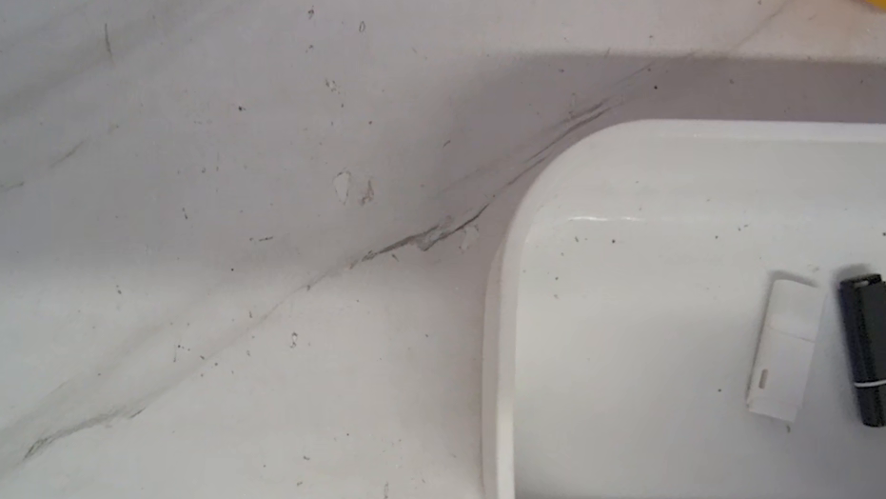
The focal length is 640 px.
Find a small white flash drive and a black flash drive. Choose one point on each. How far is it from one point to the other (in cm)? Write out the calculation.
Small white flash drive: pixel (792, 312), depth: about 26.2 cm
Black flash drive: pixel (868, 324), depth: about 25.9 cm
Gap in the image plane: about 3.0 cm
Depth gap = 26.2 - 25.9 = 0.3 cm
Distance = sqrt(gap in the image plane^2 + depth gap^2) = sqrt(3.0^2 + 0.3^2) = 3.0 cm
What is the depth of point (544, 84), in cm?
26.5
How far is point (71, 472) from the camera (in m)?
0.256
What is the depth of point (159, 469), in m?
0.257
